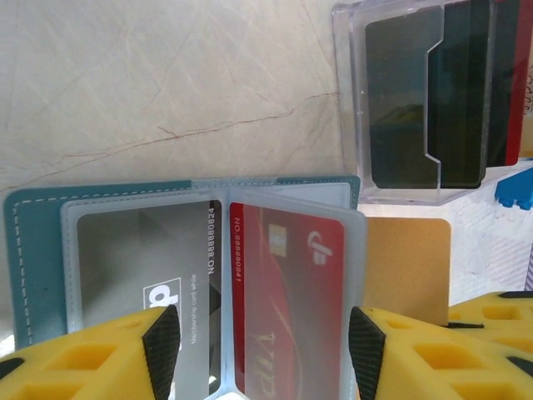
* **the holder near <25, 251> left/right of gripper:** left
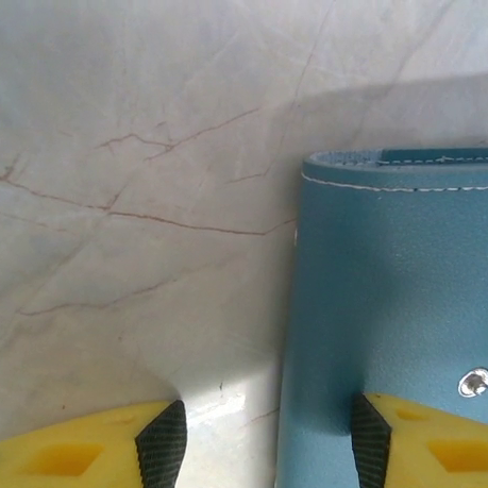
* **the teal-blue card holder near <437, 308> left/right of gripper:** right
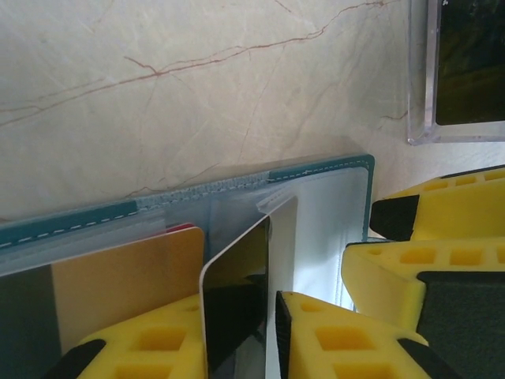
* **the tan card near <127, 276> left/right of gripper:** left
